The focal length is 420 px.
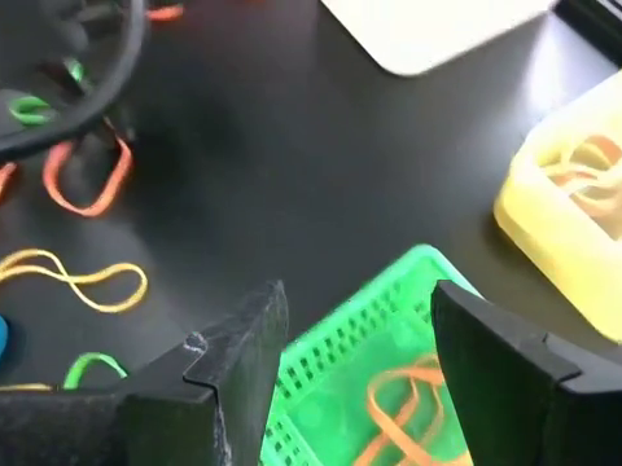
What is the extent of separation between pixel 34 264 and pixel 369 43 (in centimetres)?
26.8

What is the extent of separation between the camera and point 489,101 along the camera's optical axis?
0.30m

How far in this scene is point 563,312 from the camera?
0.782ft

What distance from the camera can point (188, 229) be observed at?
0.845 feet

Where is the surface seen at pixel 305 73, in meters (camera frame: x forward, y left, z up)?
(0.309, 0.004, 0.118)

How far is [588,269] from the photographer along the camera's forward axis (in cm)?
20.7

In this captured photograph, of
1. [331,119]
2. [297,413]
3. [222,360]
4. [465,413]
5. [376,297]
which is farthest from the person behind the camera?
[331,119]

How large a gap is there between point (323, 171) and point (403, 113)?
0.249ft

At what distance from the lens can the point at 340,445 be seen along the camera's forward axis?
0.21 meters

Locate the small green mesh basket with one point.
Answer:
(341, 356)

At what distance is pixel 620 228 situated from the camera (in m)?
0.24

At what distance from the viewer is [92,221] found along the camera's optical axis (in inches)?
10.18

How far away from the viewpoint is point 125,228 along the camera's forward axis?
25.7 centimetres

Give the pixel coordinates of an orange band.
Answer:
(412, 408)

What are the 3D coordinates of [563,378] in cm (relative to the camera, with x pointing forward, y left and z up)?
(6.0, -3.7, -2.1)

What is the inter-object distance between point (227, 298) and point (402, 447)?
0.12 metres

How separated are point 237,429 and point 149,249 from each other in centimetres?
20.5

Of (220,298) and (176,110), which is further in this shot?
(176,110)

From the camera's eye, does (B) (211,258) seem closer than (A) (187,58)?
Yes
